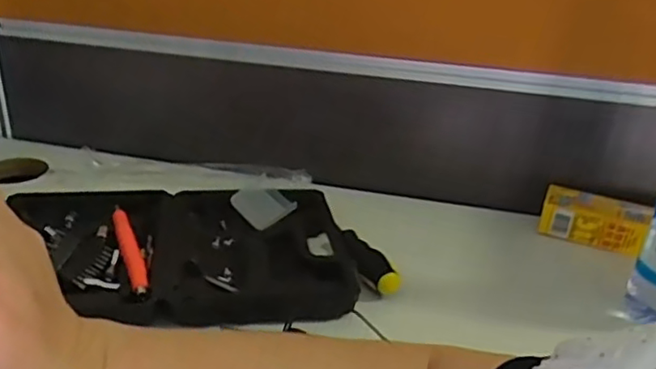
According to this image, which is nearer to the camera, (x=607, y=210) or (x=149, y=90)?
(x=607, y=210)

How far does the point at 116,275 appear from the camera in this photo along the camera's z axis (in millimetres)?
545

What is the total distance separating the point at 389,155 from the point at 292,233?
18.6 cm

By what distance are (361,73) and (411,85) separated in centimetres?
5.9

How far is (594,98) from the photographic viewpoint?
0.673 metres

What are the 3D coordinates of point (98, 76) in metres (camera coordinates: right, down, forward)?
(-0.300, -0.140, 0.798)

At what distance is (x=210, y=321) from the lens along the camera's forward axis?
0.516m

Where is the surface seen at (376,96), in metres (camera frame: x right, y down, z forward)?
(0.055, -0.100, 0.711)

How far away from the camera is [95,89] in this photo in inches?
32.00

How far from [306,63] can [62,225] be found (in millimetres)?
323

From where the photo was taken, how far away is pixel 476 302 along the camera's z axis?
575mm

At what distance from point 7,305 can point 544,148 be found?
0.622 meters

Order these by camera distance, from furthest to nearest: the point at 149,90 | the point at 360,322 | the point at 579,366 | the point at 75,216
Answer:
the point at 149,90
the point at 75,216
the point at 360,322
the point at 579,366

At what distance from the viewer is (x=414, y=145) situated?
2.411ft

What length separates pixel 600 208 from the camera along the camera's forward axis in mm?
672

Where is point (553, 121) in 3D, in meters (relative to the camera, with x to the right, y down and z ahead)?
(0.252, -0.070, 0.698)

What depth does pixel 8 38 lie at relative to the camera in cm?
80.0

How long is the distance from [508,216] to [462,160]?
0.085 m

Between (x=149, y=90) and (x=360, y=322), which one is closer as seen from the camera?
(x=360, y=322)

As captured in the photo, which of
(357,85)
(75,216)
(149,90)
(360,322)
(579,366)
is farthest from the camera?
(149,90)

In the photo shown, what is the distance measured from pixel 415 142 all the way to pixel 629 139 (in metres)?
0.231

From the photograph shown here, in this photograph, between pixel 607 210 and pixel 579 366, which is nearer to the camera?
pixel 579 366

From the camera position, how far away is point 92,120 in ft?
2.772
